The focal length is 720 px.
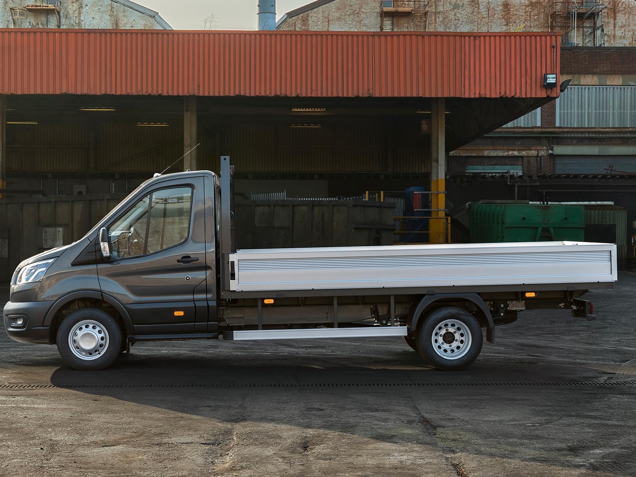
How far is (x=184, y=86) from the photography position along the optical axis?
21.6 m

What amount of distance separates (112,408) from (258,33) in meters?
16.5

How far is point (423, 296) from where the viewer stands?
8552 mm

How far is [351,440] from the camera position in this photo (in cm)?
563

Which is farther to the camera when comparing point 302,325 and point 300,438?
point 302,325

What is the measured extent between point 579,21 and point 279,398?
44.4 m

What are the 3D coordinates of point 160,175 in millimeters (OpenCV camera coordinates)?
(-1863, -744, 8542)

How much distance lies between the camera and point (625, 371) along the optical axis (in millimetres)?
8708

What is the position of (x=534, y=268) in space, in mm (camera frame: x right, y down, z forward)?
(2495, 344, 8384)

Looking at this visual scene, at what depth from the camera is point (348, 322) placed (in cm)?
864

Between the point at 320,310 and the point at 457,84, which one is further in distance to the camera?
the point at 457,84

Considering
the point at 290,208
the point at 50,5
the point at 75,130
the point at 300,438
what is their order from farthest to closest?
the point at 50,5
the point at 75,130
the point at 290,208
the point at 300,438

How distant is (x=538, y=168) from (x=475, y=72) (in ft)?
60.9

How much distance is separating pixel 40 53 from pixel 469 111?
14.6 m

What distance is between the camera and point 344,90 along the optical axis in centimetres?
2156

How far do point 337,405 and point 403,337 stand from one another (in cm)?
400

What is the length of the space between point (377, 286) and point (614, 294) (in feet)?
40.5

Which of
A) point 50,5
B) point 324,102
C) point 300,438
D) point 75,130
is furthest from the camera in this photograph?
point 50,5

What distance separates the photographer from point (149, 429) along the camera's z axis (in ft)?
19.5

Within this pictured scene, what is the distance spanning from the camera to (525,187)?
1259 inches

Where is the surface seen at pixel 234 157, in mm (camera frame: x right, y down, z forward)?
(-4054, -3965, 35253)

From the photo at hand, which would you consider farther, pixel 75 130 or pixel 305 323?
pixel 75 130

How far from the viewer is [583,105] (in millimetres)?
39451
